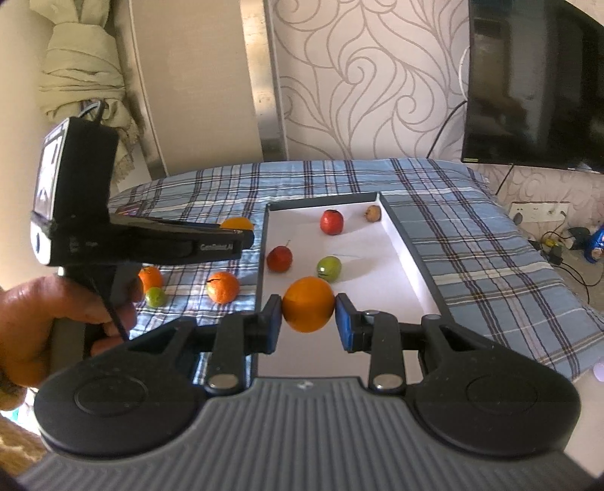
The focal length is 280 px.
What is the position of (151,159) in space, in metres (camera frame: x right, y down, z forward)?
(-0.421, -0.198, 0.660)

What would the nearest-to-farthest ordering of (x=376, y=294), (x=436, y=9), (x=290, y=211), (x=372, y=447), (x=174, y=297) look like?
1. (x=372, y=447)
2. (x=376, y=294)
3. (x=174, y=297)
4. (x=290, y=211)
5. (x=436, y=9)

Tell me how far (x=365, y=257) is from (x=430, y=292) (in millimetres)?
112

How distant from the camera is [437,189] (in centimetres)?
48.1

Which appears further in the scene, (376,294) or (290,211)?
(290,211)

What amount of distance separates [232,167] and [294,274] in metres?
0.332

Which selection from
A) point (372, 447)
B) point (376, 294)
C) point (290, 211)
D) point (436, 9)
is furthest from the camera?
point (436, 9)

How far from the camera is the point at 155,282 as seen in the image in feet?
1.065

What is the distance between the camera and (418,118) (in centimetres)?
63.8

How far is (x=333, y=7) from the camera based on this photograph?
0.486 meters

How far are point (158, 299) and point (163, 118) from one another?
0.510m

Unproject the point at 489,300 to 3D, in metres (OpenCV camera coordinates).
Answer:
(0.208, 0.078, 0.264)

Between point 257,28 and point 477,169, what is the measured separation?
0.685 metres

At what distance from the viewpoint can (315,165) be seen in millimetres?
569

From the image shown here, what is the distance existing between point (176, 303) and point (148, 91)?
1.824 feet

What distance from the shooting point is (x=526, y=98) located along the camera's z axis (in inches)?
19.06

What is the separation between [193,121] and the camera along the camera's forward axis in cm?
61.4

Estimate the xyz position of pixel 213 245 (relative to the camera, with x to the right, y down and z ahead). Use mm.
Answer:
(-57, 8, 164)

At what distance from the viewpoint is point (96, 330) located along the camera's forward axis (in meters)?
0.134

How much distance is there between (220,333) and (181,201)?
1.683 feet

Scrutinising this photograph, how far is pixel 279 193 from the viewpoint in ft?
1.694

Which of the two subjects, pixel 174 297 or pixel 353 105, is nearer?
pixel 174 297

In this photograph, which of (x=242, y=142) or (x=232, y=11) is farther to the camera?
(x=242, y=142)
